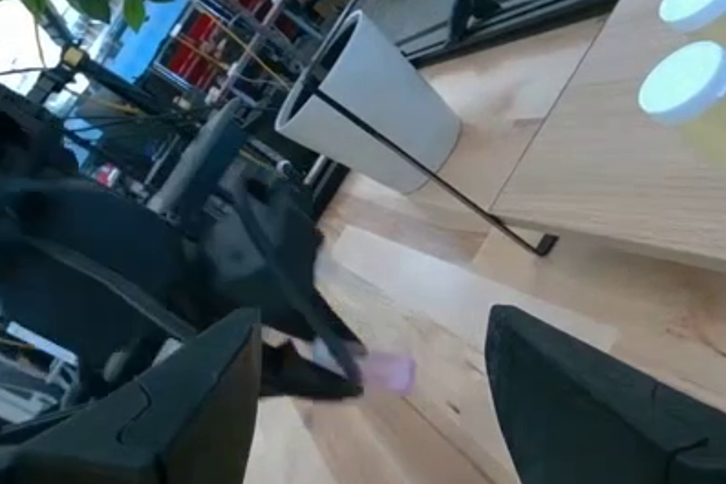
Aim at the round white cap at (688, 83) image vertical direction:
up
fingertips to the round white cap at (688, 83) along approach axis (centimeters):
9.0
left/right shift for the round white cap at (688, 83) (centimeters):
right 10.1
